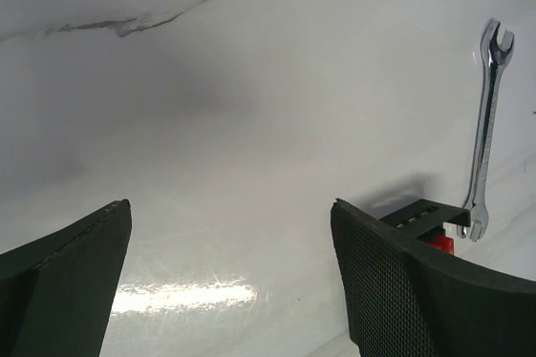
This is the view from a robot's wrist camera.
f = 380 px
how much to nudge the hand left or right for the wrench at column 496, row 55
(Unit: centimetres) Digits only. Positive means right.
+21.4
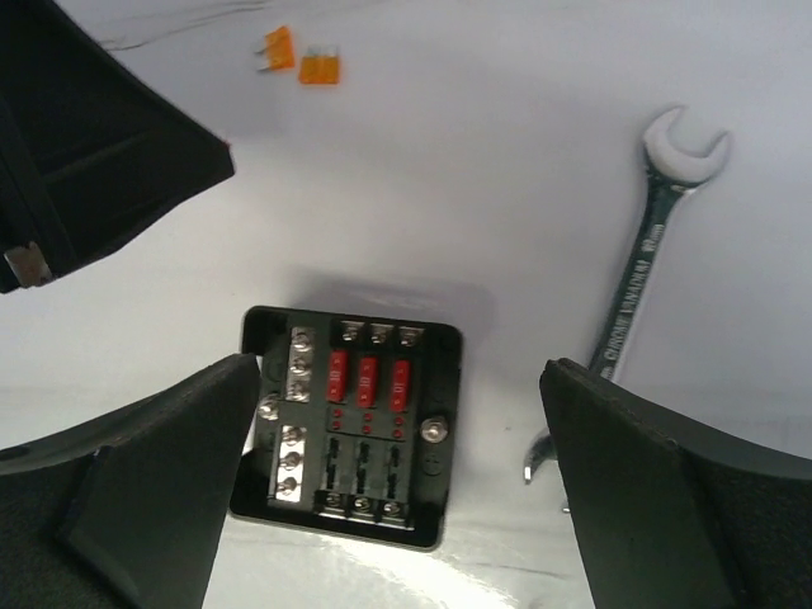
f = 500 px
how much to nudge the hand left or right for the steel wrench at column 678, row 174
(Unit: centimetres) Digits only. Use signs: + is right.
+11.6
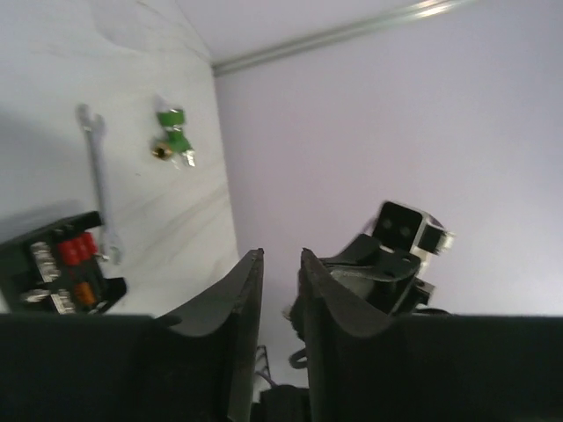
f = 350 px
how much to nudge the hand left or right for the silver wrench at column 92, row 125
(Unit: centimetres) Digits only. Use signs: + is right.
-19.9
